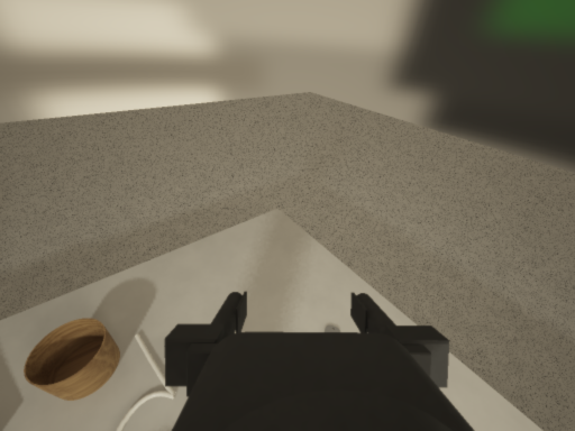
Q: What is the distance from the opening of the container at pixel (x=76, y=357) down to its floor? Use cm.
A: 5.6
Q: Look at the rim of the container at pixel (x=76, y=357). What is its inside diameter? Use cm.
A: 7.4
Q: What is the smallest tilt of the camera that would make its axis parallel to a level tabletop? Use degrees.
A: 38
